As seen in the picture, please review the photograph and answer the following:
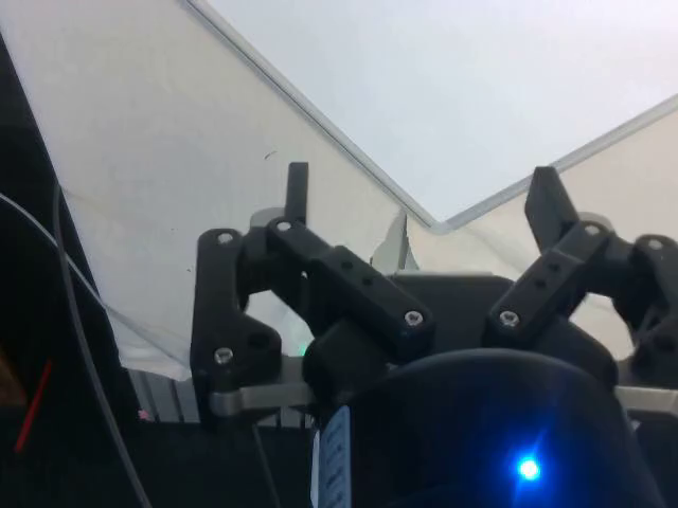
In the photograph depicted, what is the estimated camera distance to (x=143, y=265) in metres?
0.78

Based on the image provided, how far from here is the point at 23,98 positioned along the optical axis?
2.013ft

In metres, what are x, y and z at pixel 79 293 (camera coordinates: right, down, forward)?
(-0.338, 0.037, 0.841)

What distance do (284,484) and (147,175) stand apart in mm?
636

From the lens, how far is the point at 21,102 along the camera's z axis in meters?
0.62

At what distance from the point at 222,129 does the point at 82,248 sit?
26.2cm

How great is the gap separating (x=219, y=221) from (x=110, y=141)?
14.2 cm

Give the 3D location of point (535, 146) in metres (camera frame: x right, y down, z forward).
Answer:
(0.187, -0.114, 0.622)

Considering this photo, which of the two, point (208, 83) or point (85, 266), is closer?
point (208, 83)

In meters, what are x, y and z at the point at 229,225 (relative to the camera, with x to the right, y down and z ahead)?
(-0.126, -0.045, 0.727)

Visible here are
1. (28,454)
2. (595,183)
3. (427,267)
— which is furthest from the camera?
(28,454)

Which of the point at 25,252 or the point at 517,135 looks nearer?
the point at 517,135

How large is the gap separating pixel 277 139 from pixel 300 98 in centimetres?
5.6

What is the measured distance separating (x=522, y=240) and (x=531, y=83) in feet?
0.68

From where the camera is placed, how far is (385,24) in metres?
0.53

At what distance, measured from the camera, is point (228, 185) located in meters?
0.68

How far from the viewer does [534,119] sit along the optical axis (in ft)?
1.96

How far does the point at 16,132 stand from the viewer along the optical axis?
0.66m

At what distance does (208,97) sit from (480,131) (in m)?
0.26

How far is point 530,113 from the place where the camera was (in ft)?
1.95

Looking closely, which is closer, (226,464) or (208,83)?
(208,83)

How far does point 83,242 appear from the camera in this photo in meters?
0.76

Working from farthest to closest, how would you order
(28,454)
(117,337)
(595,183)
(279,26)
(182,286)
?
1. (28,454)
2. (117,337)
3. (182,286)
4. (595,183)
5. (279,26)
